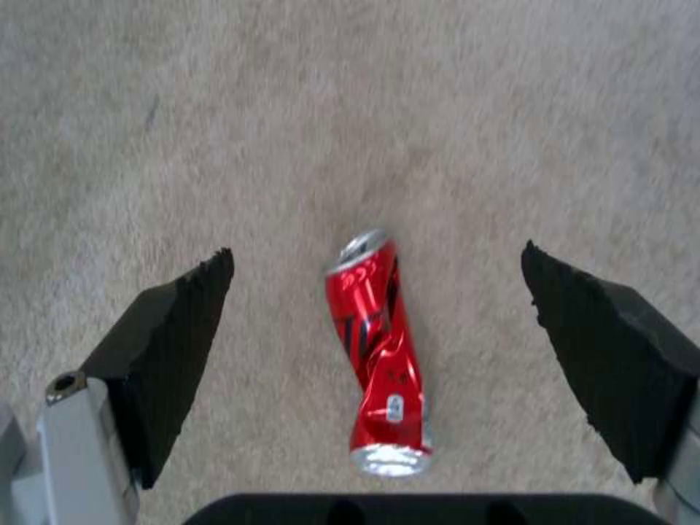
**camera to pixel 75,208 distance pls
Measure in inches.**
11.3 inches

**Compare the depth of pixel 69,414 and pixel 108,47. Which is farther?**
pixel 108,47

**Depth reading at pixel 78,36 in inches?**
11.7 inches

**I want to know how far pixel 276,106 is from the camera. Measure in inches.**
11.4 inches

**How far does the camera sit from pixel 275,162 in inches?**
11.2 inches

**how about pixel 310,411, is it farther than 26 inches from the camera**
no

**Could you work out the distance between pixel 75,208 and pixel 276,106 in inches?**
6.9 inches

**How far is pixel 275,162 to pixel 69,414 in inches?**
9.3 inches

